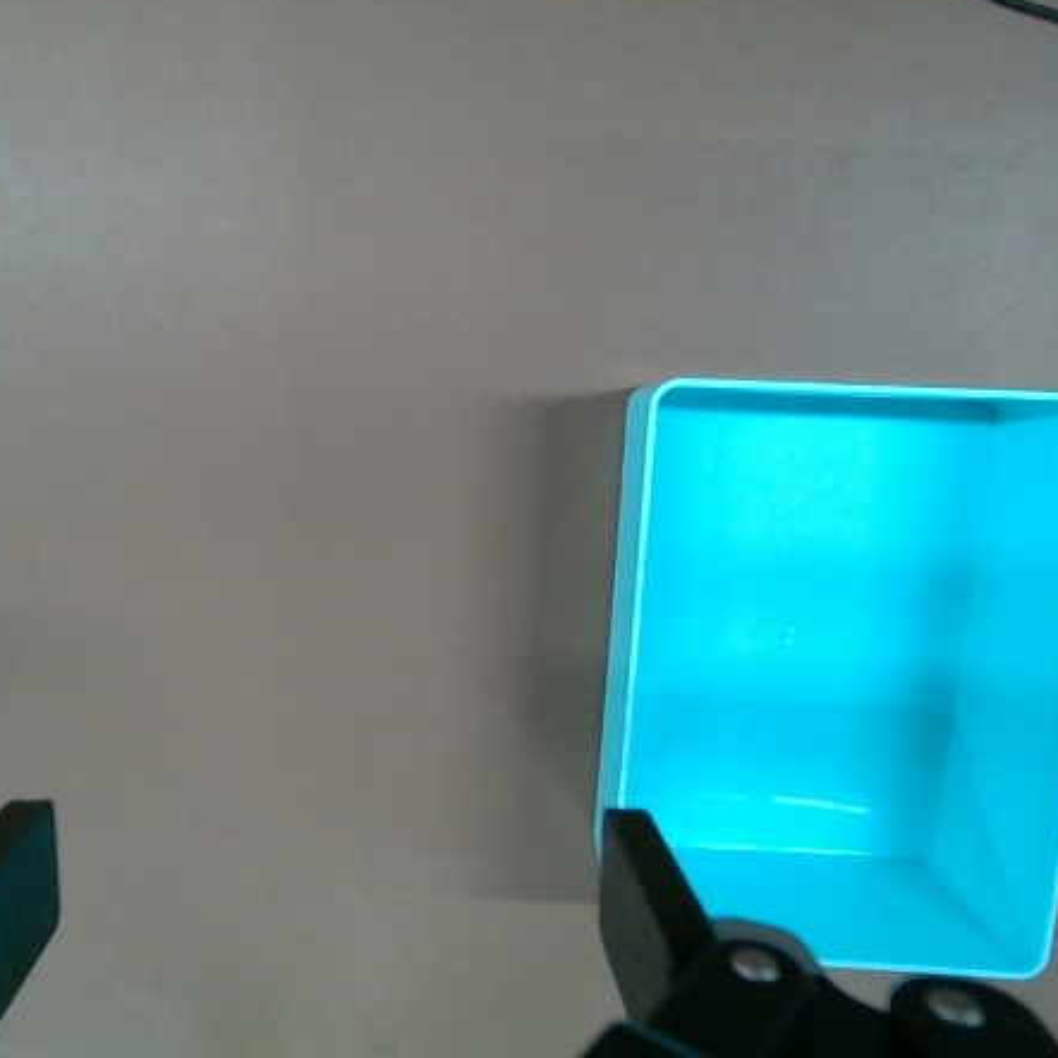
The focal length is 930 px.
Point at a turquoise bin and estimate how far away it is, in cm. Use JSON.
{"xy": [867, 573], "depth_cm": 56.1}
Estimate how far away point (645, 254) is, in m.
0.536
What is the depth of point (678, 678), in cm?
57.7
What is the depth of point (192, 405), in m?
0.563
